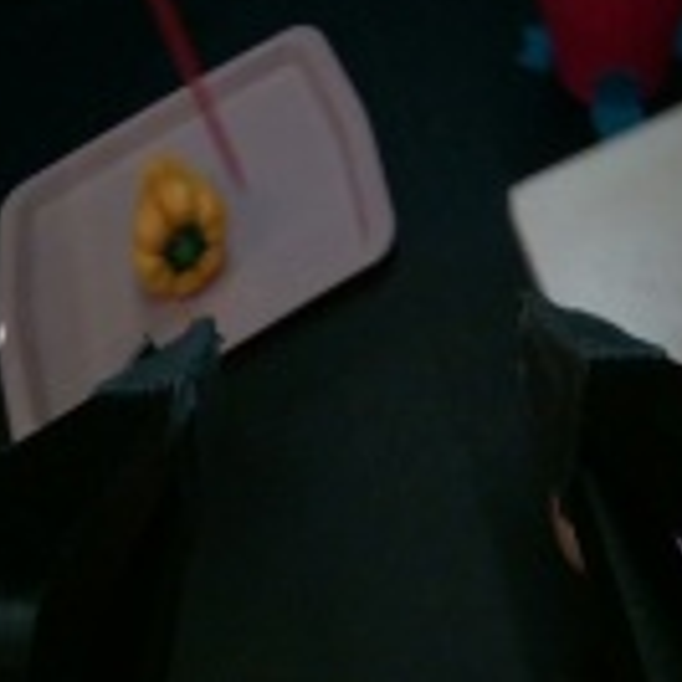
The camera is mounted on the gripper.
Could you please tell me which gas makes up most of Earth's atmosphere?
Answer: Nitrogen
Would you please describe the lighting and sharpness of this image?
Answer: The image is dimly lit and rather blurry.
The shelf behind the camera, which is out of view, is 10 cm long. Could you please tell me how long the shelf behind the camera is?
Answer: 10 cm
For the log: distance between the pink rectangular board seen at x=187, y=233 and the surface at x=223, y=12? Answer in metres. No need to be exact.
Answer: Roughly 0.17 m.
Estimate the camera's range to the pink rectangular board seen at x=187, y=233. Answer in metres. No need to be exact.
Answer: Roughly 0.42 m.
The surface at x=284, y=351 vs the surface at x=17, y=110, which is nearer the lens?
Answer: The surface at x=284, y=351.
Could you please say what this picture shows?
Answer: A yellow bell pepper lies on a pink tray on a dark surface, with a thin red object above it, a pale flat object to the right, a red and blue object at the top right, and dark gripper fingers in the foreground.
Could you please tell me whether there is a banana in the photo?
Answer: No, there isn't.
